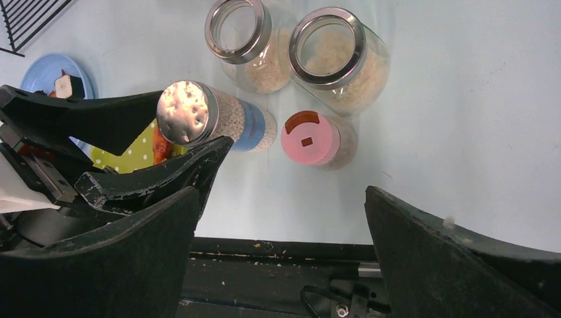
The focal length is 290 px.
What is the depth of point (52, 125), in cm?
21.5
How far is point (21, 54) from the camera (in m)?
0.57
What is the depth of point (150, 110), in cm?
27.3
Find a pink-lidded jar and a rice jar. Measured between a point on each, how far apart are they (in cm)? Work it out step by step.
Pink-lidded jar: pixel (318, 136), depth ≈ 24.2 cm
Rice jar: pixel (201, 114), depth ≈ 23.5 cm
Offset in the image plane ≈ 9.9 cm
Depth offset = 24.2 - 23.5 = 0.7 cm
Straight-line distance = √(offset in the image plane² + depth offset²) = √(9.9² + 0.7²) = 9.9 cm
